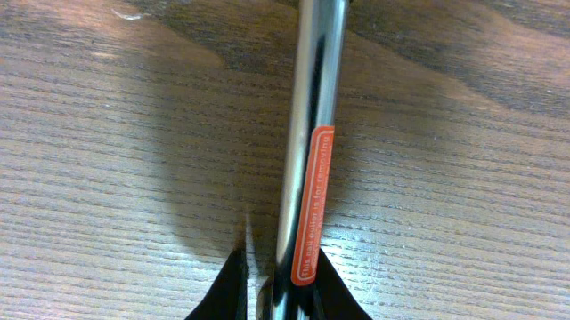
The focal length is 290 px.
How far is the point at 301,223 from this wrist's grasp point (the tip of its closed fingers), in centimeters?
3.6

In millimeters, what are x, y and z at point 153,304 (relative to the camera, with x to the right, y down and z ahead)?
(-50, 54, 107)

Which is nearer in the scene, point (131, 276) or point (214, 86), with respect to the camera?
point (214, 86)

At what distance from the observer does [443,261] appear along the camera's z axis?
102 mm

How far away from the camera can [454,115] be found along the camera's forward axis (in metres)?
0.083

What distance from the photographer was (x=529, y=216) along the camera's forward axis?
0.095 meters

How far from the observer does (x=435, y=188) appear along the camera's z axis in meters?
0.091

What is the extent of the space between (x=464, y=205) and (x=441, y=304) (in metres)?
0.043

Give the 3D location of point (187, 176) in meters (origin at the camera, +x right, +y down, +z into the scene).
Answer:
(-0.031, 0.005, 0.089)

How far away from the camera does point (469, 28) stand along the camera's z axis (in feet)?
0.246

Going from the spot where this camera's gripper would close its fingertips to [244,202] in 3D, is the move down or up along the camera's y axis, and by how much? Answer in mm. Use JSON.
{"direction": "up", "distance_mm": 20}

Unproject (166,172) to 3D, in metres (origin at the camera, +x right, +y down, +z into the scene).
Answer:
(-0.037, 0.004, 0.088)

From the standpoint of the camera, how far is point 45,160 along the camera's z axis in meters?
0.087

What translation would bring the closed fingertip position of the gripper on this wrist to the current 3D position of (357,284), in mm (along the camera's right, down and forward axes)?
(26, 11, 8)

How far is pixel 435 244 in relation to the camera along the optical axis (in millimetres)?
99

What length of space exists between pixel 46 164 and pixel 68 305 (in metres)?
0.057

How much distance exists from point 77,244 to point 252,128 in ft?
0.240

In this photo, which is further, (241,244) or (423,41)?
(241,244)

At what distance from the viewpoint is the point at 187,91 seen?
8.0 cm

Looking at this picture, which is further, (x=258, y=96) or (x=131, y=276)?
(x=131, y=276)

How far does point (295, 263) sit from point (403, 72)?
2.28 inches

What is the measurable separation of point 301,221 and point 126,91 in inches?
2.37

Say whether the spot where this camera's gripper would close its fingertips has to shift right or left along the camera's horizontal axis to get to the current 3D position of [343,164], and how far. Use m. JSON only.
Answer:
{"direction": "right", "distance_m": 0.018}

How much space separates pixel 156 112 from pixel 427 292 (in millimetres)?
112

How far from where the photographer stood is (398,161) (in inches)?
3.47
